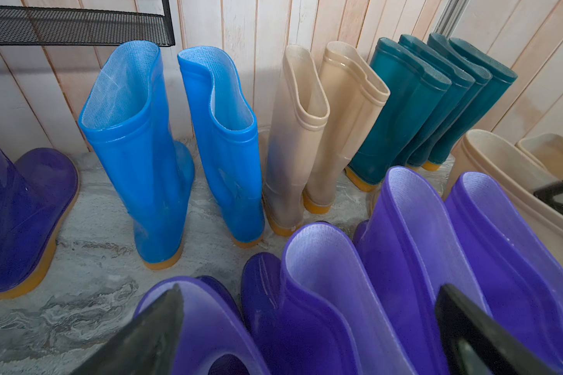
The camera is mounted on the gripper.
### Check whether the purple rain boot @ (x=7, y=202) lies right of the TCP. Answer yes or no.
no

### gripper pushed 30 cm where it points... still short of the purple rain boot @ (x=7, y=202)? Answer yes or no.
no

